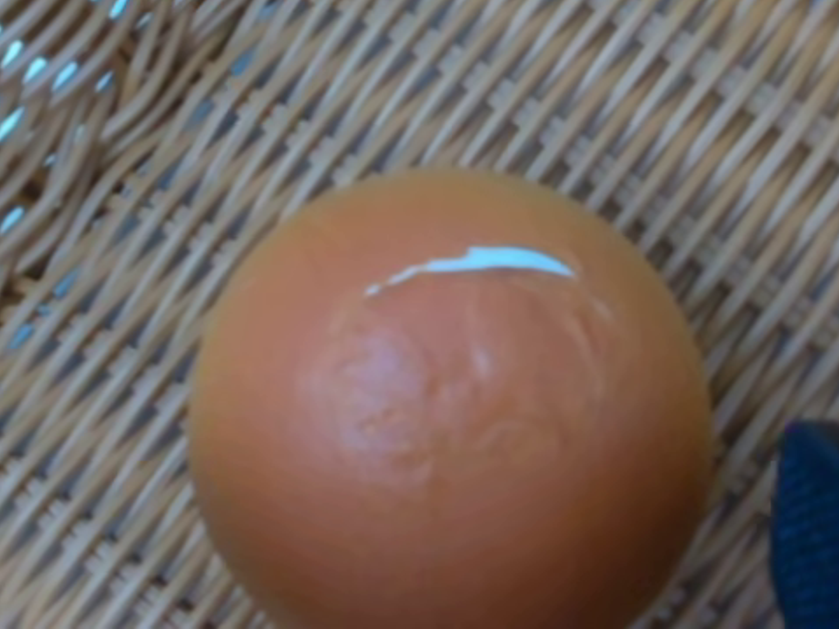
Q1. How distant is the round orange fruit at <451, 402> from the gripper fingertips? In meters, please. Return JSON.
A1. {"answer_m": 0.016}

